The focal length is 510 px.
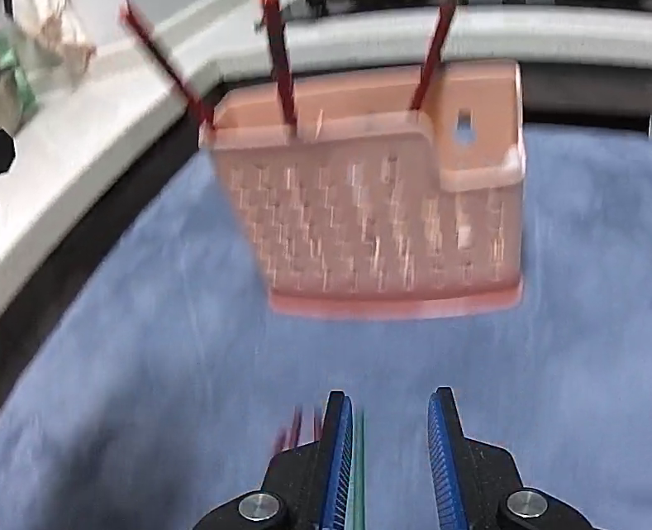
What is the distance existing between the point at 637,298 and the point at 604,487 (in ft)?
0.465

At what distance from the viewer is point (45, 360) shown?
0.409 meters

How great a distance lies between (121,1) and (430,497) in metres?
0.844

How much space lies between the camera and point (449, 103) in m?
0.301

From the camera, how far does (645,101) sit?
57.9 cm

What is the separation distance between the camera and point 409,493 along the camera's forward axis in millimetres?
255

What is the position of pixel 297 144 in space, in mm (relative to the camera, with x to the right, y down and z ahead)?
(-16, -65, 274)

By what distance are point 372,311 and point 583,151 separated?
0.880 feet

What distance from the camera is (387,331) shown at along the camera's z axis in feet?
1.122

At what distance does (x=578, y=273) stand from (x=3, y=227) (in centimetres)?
56.4

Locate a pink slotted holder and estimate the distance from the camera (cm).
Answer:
(385,215), 29.6 cm

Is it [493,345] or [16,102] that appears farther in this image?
[16,102]

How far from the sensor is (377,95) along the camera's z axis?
1.017 feet

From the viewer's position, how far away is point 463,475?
0.085 meters

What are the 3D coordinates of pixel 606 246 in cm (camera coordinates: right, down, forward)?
(21.0, -1.5, 34.5)

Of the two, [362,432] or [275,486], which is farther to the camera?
[362,432]

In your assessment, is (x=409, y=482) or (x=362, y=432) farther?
(x=362, y=432)

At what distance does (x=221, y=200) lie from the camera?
1.691ft
